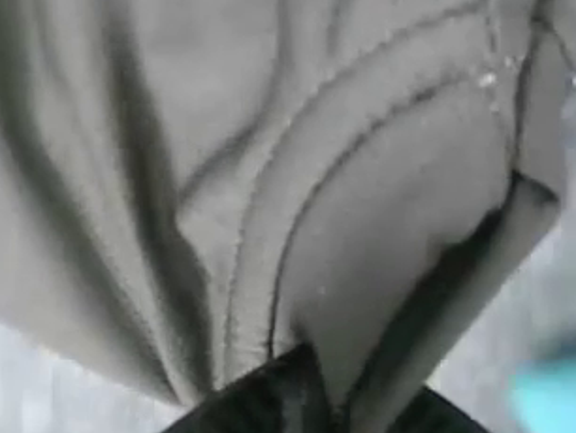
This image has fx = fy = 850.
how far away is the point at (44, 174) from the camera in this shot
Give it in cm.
17.2
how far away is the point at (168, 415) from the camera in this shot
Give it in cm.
20.9
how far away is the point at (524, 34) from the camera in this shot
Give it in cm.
14.4
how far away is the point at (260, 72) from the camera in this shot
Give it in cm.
15.7
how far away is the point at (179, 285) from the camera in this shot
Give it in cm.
17.0
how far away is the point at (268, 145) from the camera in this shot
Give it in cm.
15.6
